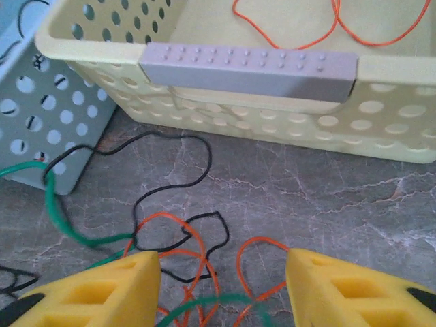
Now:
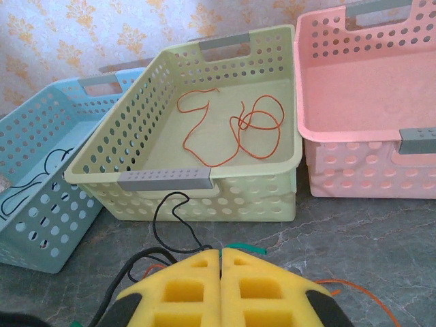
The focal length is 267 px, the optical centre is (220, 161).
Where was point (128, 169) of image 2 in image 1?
[148, 40]
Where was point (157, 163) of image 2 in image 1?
[191, 36]
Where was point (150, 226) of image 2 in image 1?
[184, 137]
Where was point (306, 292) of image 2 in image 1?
on the gripper
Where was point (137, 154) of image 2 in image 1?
[161, 16]
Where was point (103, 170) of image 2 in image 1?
[107, 37]
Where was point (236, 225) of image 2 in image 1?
[324, 156]
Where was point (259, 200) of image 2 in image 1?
[401, 130]
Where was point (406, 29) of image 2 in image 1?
out of view
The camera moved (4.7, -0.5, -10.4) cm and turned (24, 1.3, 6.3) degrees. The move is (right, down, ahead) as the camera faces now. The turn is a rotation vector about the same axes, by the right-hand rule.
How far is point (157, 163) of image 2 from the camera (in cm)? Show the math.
Match in image 1: (191, 36)
Lens distortion: small
Corrected for the turn = (191, 36) rotated by (-24, -1.3, -6.3) degrees = (181, 159)
Shift in x = 181 − 157 = 24 px
Pixels from centre = 181 − 220 = -39 px
Depth = (focal length × move right − pixels from centre × move ahead) / shift = (267 × 4.7 − (-39) × (-10.4)) / 24 = (1254.9 − 405.6) / 24 = 849.3 / 24 = 35.4 cm
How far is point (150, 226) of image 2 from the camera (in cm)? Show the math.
Match in image 1: (184, 137)
Lens distortion: small
Corrected for the turn = (184, 137) rotated by (-24, -1.3, -6.3) degrees = (179, 257)
Shift in y = 257 − 226 = 31 px
Pixels from centre = 257 − 161 = 96 px
Depth = (focal length × move down − pixels from centre × move ahead) / shift = (267 × (-0.5) − 96 × (-10.4)) / 31 = (-133.5 − (-998.4)) / 31 = 864.9 / 31 = 27.9 cm
